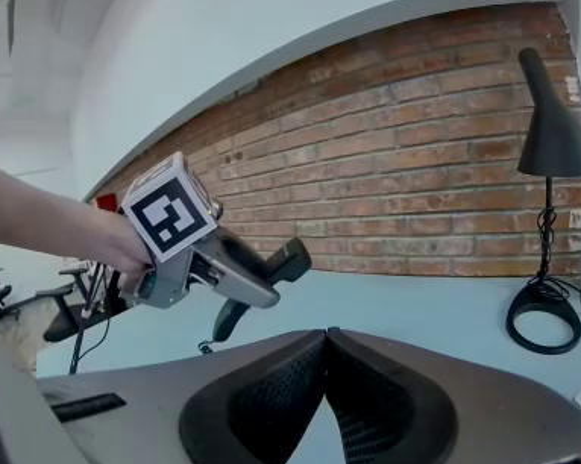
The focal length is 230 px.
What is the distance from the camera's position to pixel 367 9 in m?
0.34

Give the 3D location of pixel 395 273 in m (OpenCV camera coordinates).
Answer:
(0.295, 0.123, 0.605)

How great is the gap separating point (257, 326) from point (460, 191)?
1.908 ft

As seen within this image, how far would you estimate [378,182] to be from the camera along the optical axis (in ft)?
1.86

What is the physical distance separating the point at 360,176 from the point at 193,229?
0.50m

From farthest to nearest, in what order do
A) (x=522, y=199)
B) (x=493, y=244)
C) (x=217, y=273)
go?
1. (x=493, y=244)
2. (x=522, y=199)
3. (x=217, y=273)

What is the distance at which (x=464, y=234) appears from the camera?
46.5 cm

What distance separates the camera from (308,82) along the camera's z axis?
0.61m

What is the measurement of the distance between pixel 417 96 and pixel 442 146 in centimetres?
13.8

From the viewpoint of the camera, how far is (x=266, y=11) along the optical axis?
0.48 meters

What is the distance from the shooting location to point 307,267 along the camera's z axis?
0.27m

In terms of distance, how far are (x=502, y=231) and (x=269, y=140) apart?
0.74m

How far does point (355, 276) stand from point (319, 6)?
0.73 meters

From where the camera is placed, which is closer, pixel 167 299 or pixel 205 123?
pixel 167 299

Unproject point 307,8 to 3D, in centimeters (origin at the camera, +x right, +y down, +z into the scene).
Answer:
(1.9, -53.4, 41.2)

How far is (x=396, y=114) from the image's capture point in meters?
0.49

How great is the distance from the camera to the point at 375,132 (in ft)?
1.76

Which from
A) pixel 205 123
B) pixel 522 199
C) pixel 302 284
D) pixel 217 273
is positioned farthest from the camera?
pixel 205 123

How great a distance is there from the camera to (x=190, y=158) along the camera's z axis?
1.06m

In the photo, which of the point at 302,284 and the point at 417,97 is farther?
the point at 302,284

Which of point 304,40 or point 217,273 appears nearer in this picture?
point 217,273

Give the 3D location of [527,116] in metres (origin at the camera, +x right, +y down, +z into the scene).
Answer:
(0.510, -0.255, 0.306)

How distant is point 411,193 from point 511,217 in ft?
0.84
